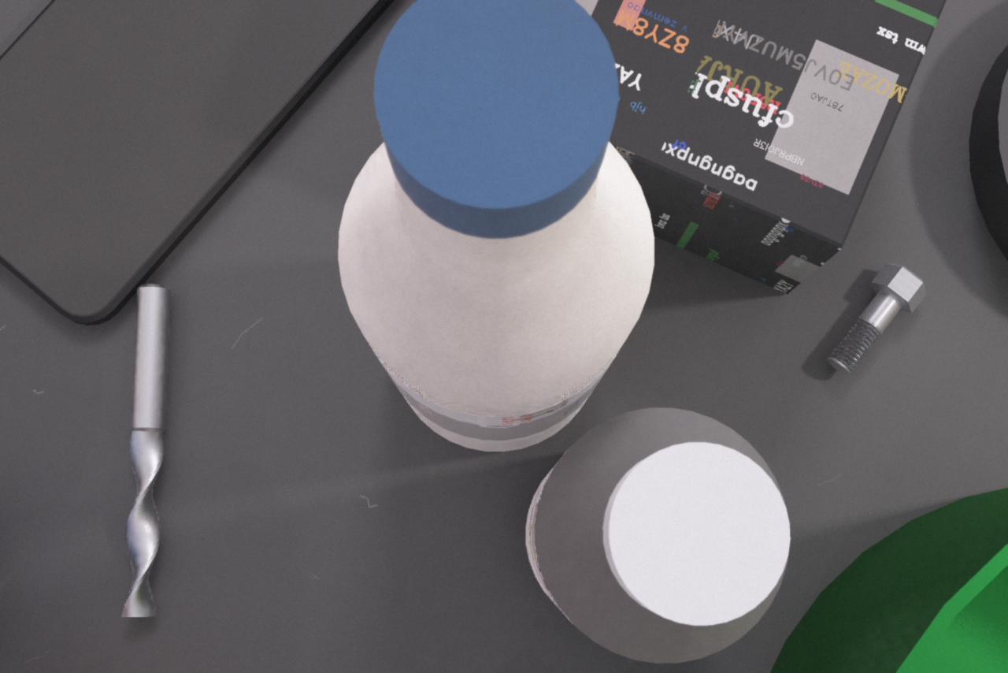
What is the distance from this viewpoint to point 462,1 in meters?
0.169

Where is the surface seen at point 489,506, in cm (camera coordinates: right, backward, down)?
(-0.4, -38.9, 4.8)

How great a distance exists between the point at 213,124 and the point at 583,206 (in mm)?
228

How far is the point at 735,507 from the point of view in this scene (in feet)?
0.745

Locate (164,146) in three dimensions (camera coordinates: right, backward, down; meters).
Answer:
(-0.098, -0.396, -0.055)

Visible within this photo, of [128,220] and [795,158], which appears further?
[128,220]

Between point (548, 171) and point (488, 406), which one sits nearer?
point (548, 171)

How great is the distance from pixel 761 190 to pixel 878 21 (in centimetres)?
5.3

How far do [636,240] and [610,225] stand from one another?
0.059ft

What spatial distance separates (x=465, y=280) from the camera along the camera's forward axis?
8.33 inches

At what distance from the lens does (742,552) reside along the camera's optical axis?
22.6 centimetres

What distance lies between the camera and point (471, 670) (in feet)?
1.256

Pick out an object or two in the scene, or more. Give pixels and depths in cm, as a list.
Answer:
- bottle [496,219]: 17.1 cm

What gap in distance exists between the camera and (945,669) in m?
0.380

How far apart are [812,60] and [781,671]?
16.2 centimetres

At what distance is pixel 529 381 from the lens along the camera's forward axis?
0.812ft

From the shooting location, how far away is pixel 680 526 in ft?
0.743

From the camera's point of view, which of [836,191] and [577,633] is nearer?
[836,191]
